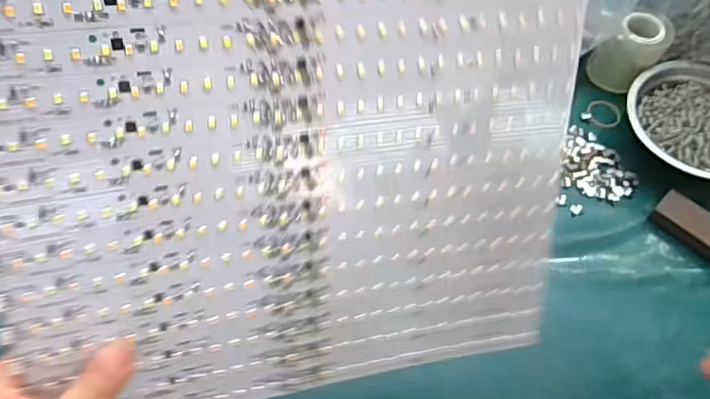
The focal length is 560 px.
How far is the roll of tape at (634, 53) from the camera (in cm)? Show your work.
Edge pixels: (595, 86), (663, 19)
Real span ≈ 9.6 cm
Span in pixels = √((663 - 595)² + (86 - 19)²) = 95 px
Distance from the camera = focal length · real span / span in pixels = 560 · 9.6 / 95 = 56.6 cm
